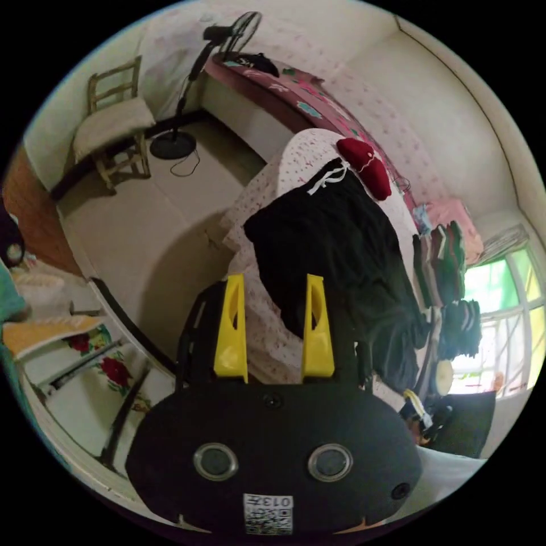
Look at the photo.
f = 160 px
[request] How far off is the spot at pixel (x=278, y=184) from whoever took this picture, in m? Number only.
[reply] 0.239
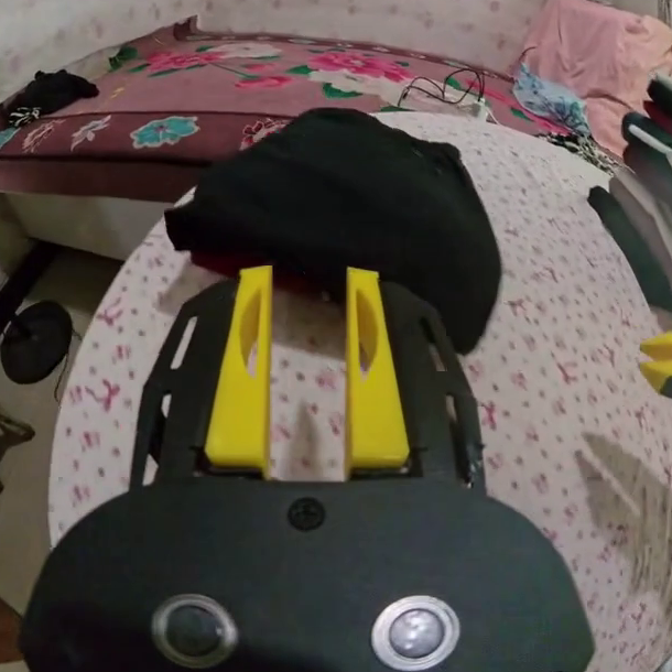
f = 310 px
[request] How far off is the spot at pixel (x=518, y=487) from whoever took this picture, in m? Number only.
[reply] 0.208
